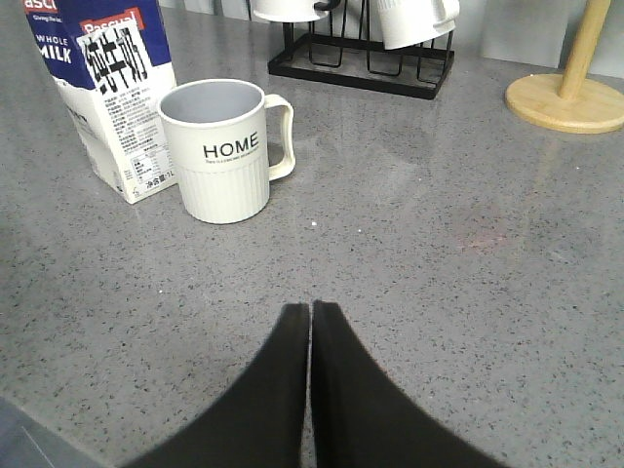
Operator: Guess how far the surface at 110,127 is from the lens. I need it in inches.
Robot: ~15.4 inches
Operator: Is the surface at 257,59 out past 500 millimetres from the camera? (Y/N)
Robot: Y
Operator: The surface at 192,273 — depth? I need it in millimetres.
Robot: ~364 millimetres
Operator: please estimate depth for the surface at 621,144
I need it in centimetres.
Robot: ~49.6 centimetres
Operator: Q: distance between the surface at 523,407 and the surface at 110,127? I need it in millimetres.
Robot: ~355 millimetres
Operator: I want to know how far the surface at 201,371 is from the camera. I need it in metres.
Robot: ~0.298 metres
